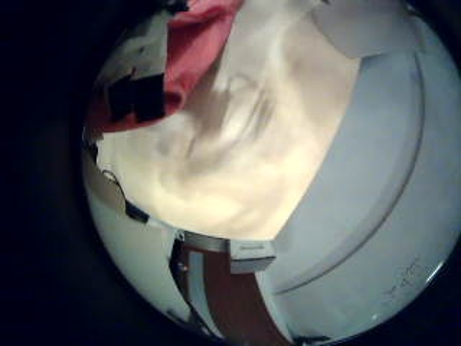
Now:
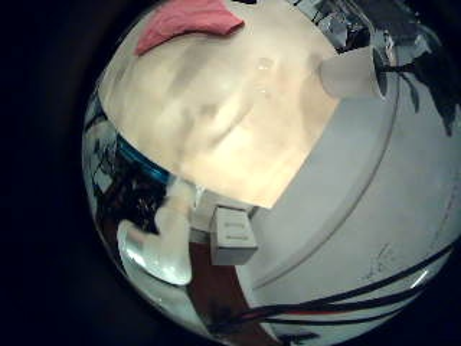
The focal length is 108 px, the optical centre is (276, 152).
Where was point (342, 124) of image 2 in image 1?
[362, 104]
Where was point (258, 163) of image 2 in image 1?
[230, 196]
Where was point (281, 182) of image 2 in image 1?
[280, 213]
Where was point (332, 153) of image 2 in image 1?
[354, 144]
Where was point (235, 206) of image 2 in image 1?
hidden
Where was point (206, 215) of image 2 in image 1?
hidden
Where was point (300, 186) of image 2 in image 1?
[317, 189]
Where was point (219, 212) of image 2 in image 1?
hidden
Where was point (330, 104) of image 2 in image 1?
[347, 68]
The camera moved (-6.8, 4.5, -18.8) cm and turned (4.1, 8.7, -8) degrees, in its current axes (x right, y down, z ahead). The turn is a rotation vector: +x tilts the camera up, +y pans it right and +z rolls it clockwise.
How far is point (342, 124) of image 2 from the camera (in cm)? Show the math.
In image 1: (362, 104)
Lens distortion: too large to triangulate
Depth by eye ≈ 82.3 cm
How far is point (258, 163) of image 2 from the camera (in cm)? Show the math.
In image 1: (230, 196)
Lens distortion: too large to triangulate
Depth by eye ≈ 35.3 cm
